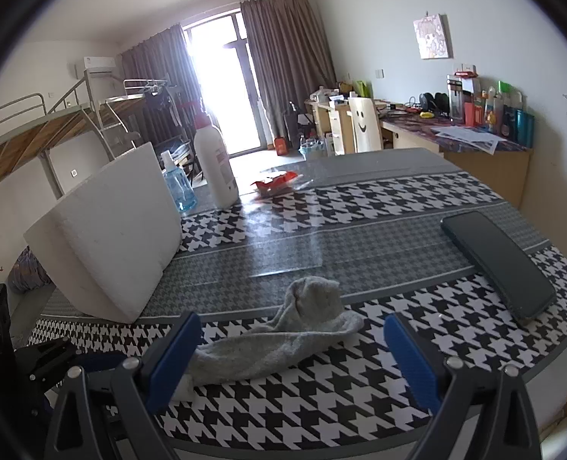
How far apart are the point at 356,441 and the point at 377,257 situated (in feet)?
0.583

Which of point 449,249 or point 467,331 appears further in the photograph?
point 449,249

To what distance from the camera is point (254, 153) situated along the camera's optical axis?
382.2 centimetres

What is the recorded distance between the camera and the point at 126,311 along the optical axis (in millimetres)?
206

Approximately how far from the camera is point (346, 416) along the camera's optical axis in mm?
111

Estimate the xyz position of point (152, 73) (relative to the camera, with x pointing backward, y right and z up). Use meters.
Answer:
(-2.770, -2.172, 2.654)

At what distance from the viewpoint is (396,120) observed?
0.848m

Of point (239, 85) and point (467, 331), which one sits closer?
point (467, 331)

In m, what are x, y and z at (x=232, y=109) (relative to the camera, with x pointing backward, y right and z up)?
(-3.457, -0.846, 2.010)

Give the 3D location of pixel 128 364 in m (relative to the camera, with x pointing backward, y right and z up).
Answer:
(-0.062, -0.059, -0.048)

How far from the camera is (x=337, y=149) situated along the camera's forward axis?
79.30 inches

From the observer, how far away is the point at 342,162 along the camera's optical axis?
0.476 meters

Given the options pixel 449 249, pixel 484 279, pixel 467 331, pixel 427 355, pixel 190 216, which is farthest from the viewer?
pixel 190 216

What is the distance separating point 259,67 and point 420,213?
3729mm

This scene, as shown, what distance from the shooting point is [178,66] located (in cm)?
279.0

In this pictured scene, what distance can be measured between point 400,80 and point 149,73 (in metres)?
3.709

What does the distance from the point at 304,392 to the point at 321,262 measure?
0.136 meters

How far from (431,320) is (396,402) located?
75 mm

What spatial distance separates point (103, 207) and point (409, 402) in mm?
318

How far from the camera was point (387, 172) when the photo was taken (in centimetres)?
39.7

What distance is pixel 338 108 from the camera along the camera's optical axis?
1.563 metres

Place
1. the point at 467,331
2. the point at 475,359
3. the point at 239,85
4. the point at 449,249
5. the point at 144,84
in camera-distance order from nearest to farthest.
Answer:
the point at 475,359, the point at 467,331, the point at 449,249, the point at 144,84, the point at 239,85

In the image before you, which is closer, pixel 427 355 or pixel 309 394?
pixel 427 355
